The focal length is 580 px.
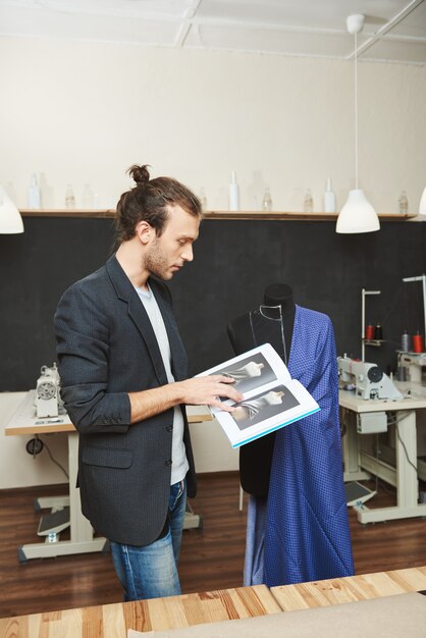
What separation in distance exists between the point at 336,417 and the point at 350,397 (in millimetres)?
1813

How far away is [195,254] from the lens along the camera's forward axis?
4.61 m

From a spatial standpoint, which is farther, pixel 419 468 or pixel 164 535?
pixel 419 468

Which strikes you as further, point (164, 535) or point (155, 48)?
point (155, 48)

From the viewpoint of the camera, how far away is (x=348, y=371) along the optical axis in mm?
3936

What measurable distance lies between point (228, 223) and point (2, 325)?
6.23 feet

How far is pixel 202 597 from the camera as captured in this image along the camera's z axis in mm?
1164

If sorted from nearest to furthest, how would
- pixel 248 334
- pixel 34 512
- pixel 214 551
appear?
pixel 248 334
pixel 214 551
pixel 34 512

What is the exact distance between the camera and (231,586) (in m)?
2.89

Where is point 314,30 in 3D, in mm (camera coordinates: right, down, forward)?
(732, -2087, 4180)

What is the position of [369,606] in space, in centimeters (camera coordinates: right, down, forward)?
(28, 51, 103)

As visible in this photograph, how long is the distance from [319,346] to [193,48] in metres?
3.37

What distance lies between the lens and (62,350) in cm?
142

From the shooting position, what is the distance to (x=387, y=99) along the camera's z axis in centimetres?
483

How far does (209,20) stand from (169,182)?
2991 millimetres

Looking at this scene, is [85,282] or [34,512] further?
[34,512]

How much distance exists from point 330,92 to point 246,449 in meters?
3.65

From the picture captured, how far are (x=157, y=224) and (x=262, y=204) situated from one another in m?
3.19

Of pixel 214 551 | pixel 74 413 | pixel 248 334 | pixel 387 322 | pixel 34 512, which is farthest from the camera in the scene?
pixel 387 322

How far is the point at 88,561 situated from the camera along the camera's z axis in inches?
126

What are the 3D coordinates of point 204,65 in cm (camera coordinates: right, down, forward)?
(-7, -198, 452)

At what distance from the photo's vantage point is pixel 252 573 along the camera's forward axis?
2088 millimetres

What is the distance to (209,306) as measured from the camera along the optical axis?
4.62 meters
